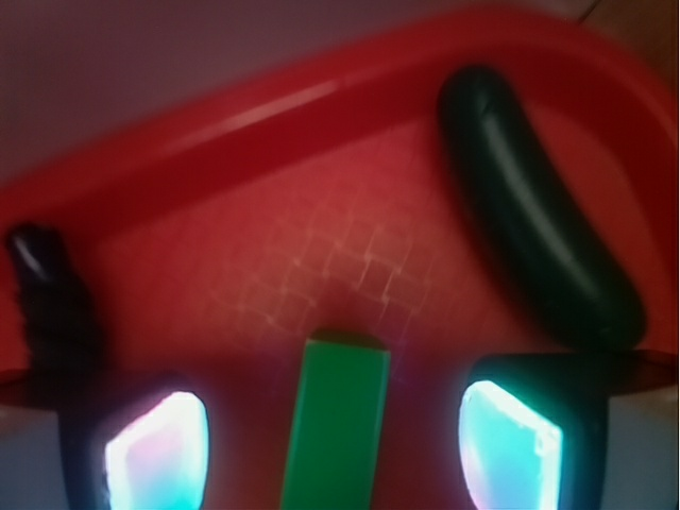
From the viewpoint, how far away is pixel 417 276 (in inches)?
3.91

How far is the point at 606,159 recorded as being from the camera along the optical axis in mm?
103

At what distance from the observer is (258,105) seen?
0.303 ft

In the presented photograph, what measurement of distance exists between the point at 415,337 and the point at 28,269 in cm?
10.8

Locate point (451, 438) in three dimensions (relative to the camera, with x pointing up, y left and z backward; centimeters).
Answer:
(-4.9, -3.5, -9.4)

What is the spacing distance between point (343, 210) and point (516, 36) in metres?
0.069

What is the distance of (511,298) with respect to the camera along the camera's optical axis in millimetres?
98

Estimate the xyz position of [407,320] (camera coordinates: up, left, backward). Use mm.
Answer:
(-17, -24, -98)

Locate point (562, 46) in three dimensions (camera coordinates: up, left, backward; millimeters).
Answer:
(61, -68, -92)

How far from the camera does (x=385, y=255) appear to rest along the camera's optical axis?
100 mm

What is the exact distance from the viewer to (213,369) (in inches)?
3.78

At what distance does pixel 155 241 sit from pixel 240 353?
4.0 cm

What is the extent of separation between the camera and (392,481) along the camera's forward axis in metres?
0.093

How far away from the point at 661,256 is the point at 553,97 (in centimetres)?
6.0

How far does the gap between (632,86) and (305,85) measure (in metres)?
0.095

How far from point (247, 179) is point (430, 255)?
57mm

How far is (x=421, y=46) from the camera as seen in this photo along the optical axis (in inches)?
3.67

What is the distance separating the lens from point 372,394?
0.245ft
